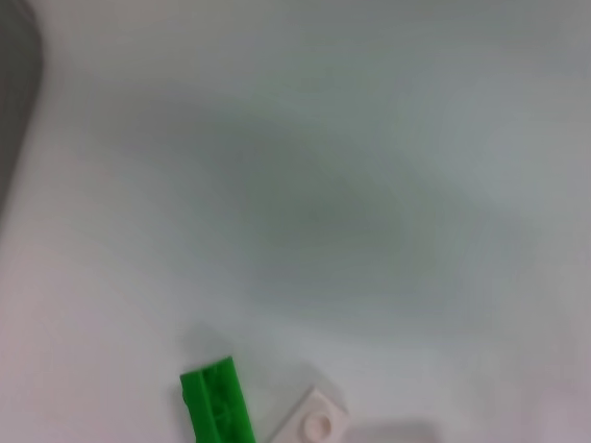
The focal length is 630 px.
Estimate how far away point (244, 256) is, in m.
0.21
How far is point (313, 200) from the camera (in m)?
0.22
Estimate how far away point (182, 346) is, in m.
0.21
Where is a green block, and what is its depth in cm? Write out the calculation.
Pixel: (213, 397)
Edges: (190, 415), (244, 400)
Span in pixels = sqrt((244 - 190)^2 + (415 - 400)^2) = 56 px
Real span: about 1.7 cm
Distance = focal length * real span / span in pixels = 630 * 1.7 / 56 = 19.1 cm
